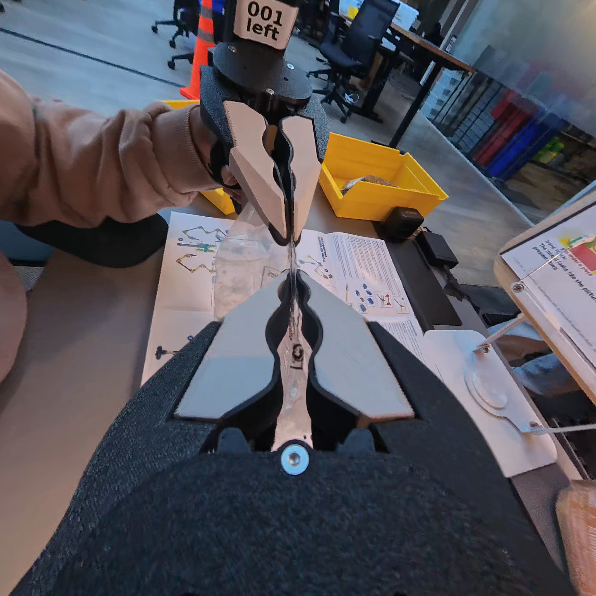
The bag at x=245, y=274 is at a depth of 171 mm.
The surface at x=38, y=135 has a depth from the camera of 258 mm.
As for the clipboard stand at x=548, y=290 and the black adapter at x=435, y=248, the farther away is the black adapter.
